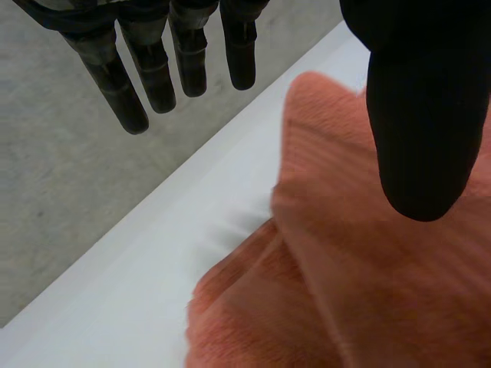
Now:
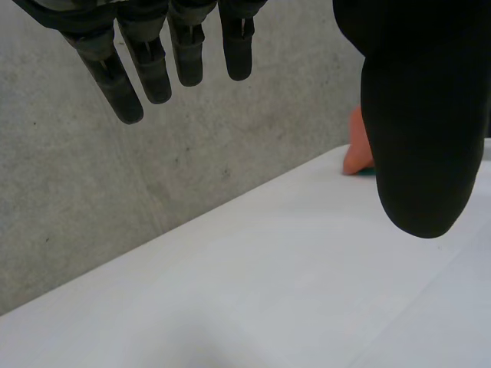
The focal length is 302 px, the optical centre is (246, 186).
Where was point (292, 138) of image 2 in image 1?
[287, 21]
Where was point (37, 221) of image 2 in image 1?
[18, 196]
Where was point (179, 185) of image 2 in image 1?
[169, 112]
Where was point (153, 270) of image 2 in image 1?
[165, 208]
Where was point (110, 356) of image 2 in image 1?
[129, 311]
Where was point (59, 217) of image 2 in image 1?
[43, 185]
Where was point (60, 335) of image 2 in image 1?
[77, 306]
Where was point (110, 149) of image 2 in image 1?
[70, 89]
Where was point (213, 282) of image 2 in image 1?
[237, 189]
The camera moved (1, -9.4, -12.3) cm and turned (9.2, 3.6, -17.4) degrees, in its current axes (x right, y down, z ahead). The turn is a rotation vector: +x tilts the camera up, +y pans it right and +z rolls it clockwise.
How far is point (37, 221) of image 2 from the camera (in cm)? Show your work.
Match in image 1: (18, 196)
Lens distortion: small
With the camera's turn undone = (18, 196) rotated by (-9.2, -3.6, 17.4) degrees = (-12, 170)
Parallax in y = 170 - 221 = -51 px
Pixels from centre = 170 - 186 = -16 px
Depth = (focal length * move down - pixels from centre * move ahead) / parallax = (302 * (-9.4) - (-16) * (-12.3)) / (-51) = (-2838.8 - 196.8) / (-51) = -3035.6 / (-51) = 59.5 cm
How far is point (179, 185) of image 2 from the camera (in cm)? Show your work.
Match in image 1: (169, 112)
Lens distortion: small
With the camera's turn undone = (169, 112) rotated by (-9.2, -3.6, 17.4) degrees = (170, 138)
Parallax in y = 138 - 185 = -47 px
Pixels from centre = 138 - 186 = -48 px
Depth = (focal length * move down - pixels from centre * move ahead) / parallax = (302 * (-9.4) - (-48) * (-12.3)) / (-47) = (-2838.8 - 590.4) / (-47) = -3429.2 / (-47) = 73.0 cm
